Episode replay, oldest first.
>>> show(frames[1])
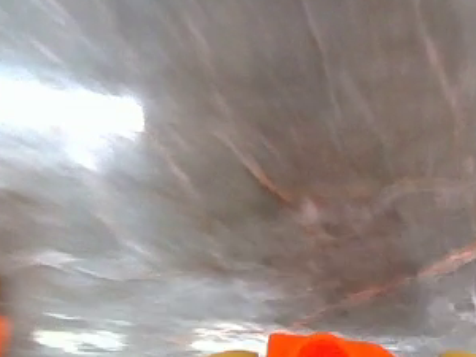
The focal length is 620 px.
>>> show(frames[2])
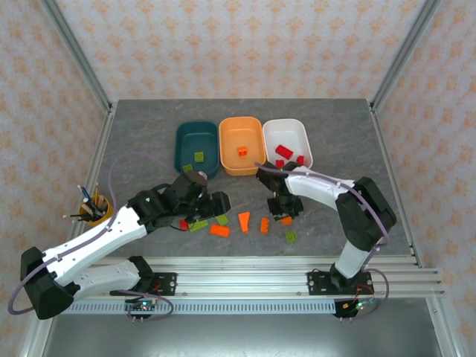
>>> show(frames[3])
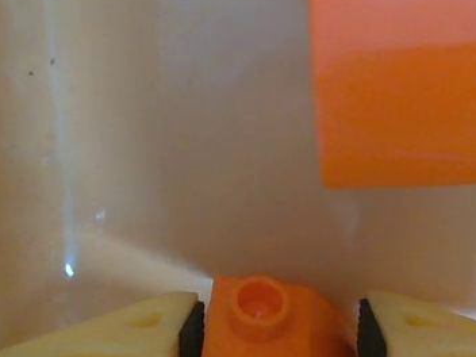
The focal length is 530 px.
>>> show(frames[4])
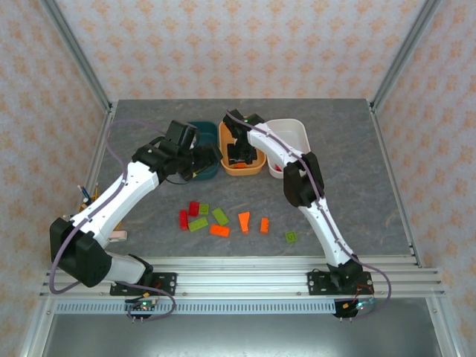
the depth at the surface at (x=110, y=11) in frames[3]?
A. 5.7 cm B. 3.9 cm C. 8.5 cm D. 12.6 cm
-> C
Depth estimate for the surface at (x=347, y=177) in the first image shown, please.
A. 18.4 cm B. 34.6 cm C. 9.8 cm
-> C
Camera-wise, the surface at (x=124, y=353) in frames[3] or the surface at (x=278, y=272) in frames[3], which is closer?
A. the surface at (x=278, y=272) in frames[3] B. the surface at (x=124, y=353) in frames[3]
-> B
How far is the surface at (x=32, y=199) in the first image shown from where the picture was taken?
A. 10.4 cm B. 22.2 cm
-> A
